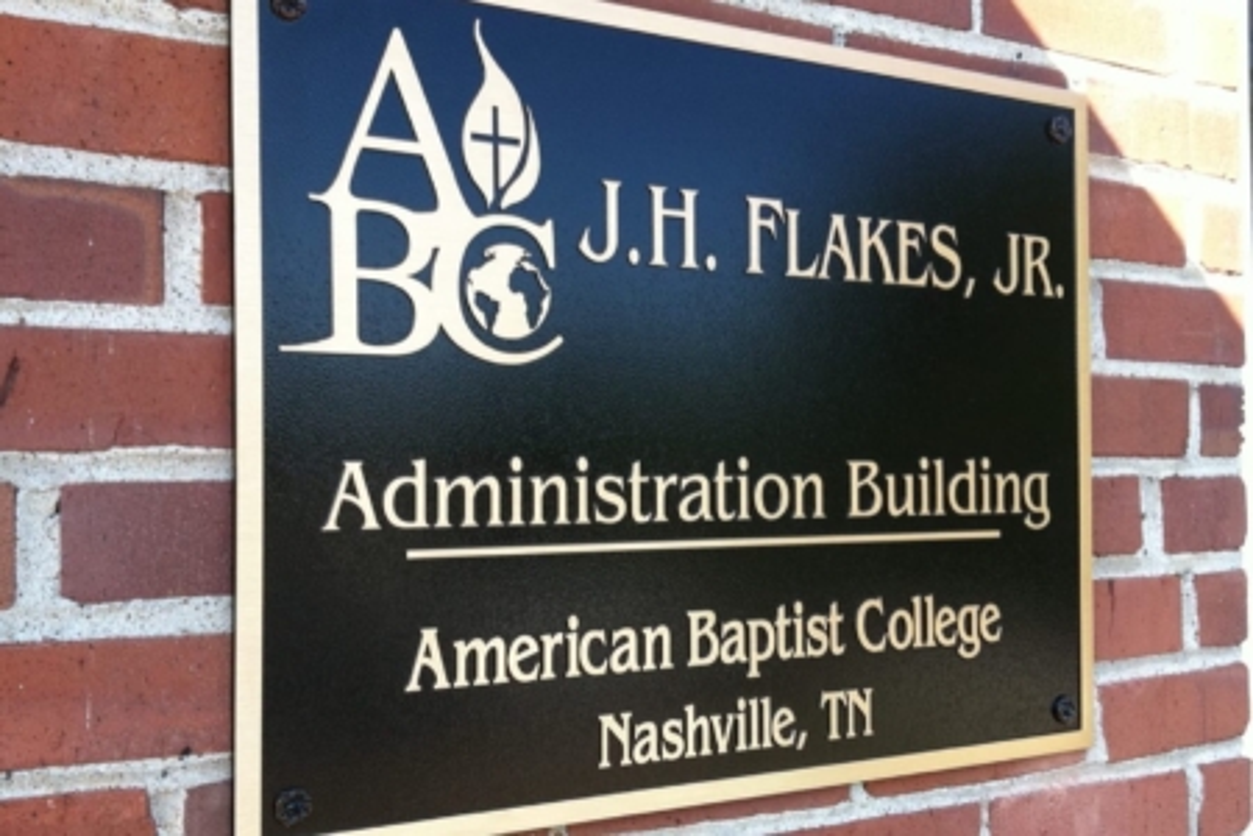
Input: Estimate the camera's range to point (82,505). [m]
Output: About 1.14 meters
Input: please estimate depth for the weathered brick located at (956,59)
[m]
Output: About 1.42 meters
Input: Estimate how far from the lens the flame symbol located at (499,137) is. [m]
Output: About 1.23 meters
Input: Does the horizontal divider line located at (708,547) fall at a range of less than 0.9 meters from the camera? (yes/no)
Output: No
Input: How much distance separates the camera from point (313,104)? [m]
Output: About 1.18 meters
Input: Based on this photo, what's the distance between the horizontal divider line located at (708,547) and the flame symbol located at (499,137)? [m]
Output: About 0.25 meters
